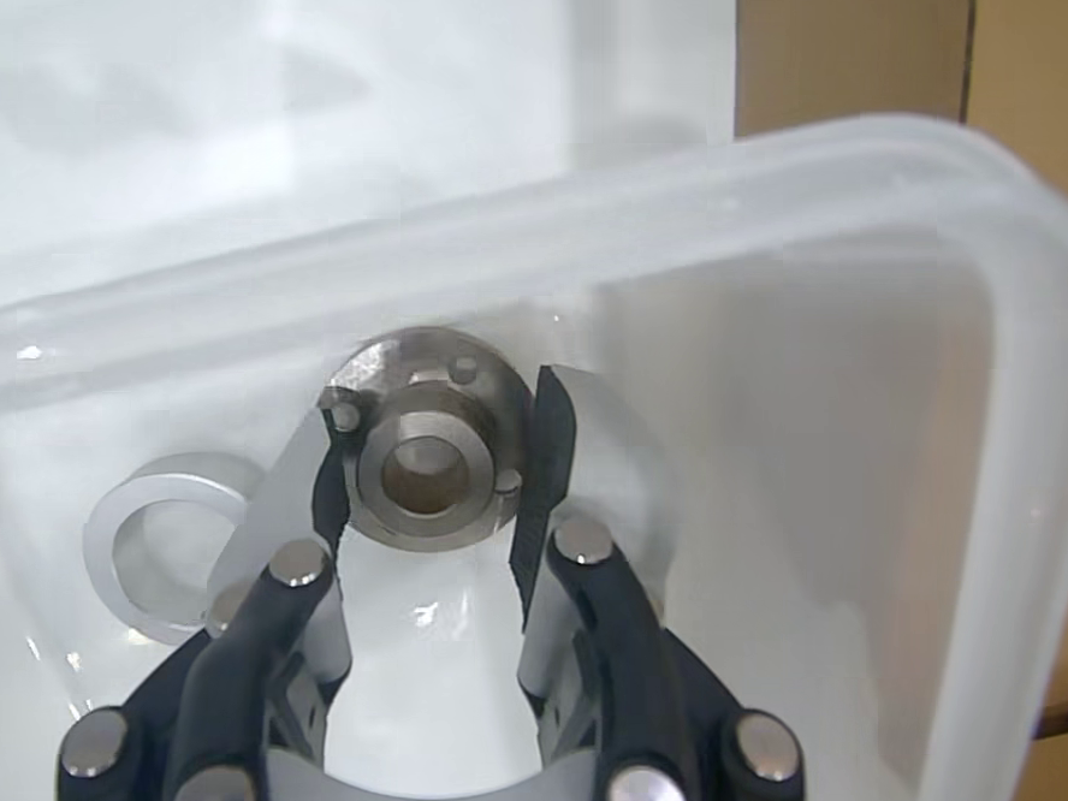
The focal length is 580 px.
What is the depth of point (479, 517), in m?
0.126
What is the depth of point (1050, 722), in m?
0.181
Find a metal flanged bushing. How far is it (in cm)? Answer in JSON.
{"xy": [440, 408], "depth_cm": 11.7}
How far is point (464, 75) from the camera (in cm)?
12.6
